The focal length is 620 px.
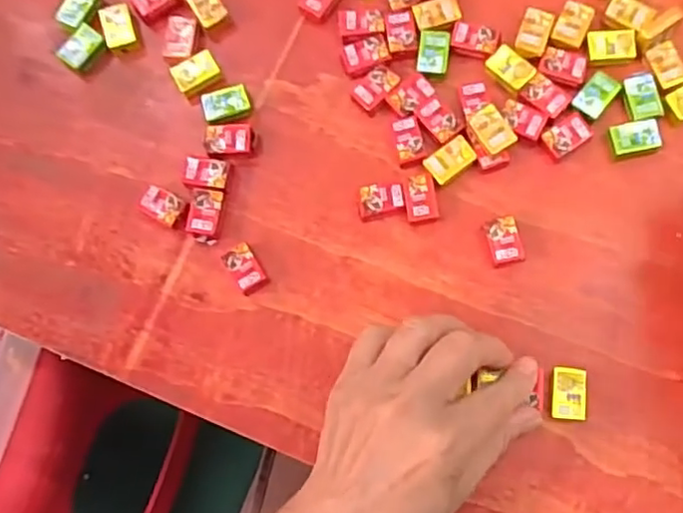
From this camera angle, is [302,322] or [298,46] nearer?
[302,322]

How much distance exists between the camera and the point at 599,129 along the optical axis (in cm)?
34.1

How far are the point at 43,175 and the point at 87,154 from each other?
27 millimetres

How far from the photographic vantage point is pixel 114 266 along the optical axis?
35.7 centimetres

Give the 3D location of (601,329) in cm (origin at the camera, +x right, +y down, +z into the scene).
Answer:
(13.5, 3.8, 30.7)

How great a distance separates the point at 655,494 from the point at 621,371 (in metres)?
0.06

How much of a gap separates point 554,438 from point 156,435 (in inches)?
25.34

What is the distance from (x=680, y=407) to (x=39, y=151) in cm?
37.8

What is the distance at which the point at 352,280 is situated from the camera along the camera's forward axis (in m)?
0.34

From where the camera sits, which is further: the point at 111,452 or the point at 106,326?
the point at 111,452

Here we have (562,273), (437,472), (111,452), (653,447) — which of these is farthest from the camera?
(111,452)

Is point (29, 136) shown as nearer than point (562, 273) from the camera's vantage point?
No

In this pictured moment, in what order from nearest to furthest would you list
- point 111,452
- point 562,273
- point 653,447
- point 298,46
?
point 653,447, point 562,273, point 298,46, point 111,452

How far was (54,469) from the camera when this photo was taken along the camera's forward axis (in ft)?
2.09

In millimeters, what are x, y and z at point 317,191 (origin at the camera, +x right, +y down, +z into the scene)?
(-12, -35, 357)

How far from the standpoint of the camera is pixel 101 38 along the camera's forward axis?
15.45 inches

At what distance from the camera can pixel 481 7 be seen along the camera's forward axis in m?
0.37

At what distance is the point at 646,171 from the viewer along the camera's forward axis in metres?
0.33

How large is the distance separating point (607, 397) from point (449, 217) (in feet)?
0.42

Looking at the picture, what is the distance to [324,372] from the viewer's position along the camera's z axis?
328 millimetres

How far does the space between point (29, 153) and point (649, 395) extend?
0.36 metres

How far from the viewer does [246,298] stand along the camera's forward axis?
34.4 centimetres

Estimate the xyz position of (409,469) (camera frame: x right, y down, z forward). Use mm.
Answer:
(28, 89, 248)
